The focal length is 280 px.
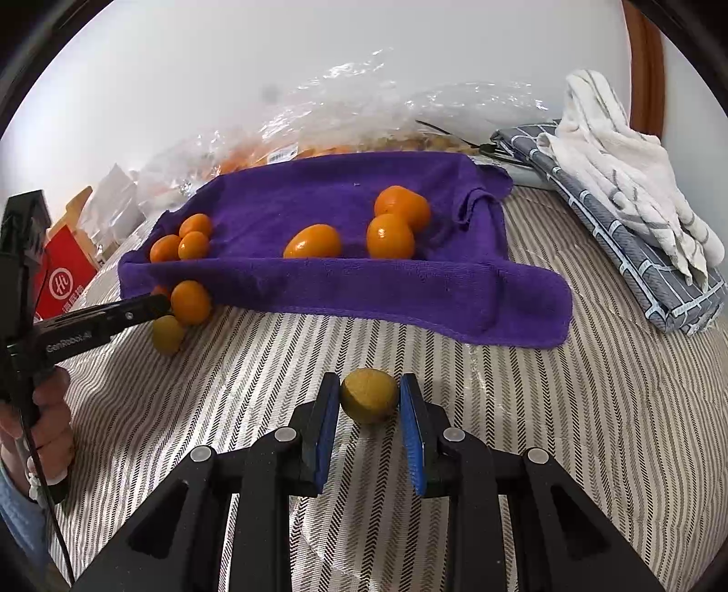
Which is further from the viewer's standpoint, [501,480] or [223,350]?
[223,350]

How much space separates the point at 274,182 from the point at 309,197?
0.069 m

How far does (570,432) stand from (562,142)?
0.875 feet

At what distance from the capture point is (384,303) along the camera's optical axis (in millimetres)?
158

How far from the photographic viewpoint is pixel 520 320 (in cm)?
13.7

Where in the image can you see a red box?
(63,277)

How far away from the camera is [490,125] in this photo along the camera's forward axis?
0.293 meters

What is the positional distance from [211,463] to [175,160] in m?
0.533

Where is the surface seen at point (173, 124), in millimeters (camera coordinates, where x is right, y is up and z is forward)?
(-440, 416, 406)

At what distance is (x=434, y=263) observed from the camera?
138 millimetres

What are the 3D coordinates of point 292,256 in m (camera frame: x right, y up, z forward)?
(-0.052, 0.036, 0.183)

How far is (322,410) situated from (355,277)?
79mm

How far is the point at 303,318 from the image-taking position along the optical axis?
17.6cm

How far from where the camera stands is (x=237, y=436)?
12.4cm

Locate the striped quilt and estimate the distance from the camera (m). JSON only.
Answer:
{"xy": [591, 432], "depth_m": 0.098}

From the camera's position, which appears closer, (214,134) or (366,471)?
(366,471)

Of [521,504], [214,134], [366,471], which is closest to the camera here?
[521,504]

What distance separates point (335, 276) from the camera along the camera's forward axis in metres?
0.154

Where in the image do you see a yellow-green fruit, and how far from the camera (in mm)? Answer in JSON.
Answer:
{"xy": [370, 395], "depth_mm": 110}

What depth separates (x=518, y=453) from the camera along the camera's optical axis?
0.337 feet
